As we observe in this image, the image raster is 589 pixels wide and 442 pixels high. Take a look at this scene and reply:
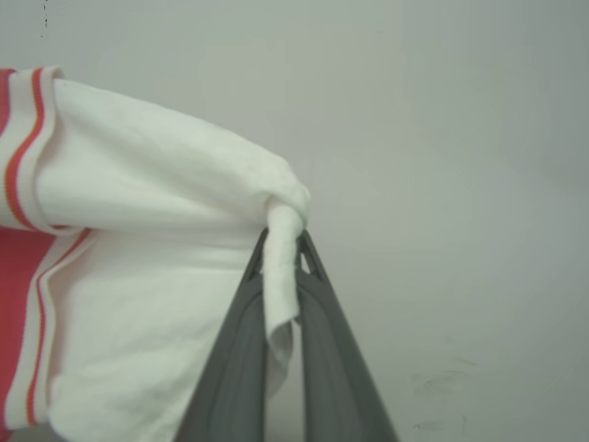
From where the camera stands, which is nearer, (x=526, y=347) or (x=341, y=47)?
(x=341, y=47)

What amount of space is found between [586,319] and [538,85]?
341mm

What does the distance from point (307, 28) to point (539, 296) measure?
1.564 feet

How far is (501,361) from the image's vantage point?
45.5 centimetres

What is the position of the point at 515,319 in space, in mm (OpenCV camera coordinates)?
(317, 142, 431)

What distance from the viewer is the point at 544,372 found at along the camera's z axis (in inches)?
18.10

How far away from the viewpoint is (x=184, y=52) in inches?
13.66

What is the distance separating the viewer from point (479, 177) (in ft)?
1.218

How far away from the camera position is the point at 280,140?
366mm

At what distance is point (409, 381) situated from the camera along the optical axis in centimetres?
47.2

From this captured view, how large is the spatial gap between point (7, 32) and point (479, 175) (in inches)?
24.12

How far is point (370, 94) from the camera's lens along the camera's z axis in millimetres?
355

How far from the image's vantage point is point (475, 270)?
1.345 ft

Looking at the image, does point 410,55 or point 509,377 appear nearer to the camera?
point 410,55

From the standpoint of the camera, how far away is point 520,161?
1.213ft

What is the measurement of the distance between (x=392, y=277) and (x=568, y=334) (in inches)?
11.21

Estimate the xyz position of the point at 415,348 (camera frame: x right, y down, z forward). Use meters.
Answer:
(0.181, 0.193, 0.453)

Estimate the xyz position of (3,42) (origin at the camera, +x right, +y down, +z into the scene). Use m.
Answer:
(-0.367, -0.225, 0.340)

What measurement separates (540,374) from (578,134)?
1.181 feet

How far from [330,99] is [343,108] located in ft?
0.063

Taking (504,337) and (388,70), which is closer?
(388,70)
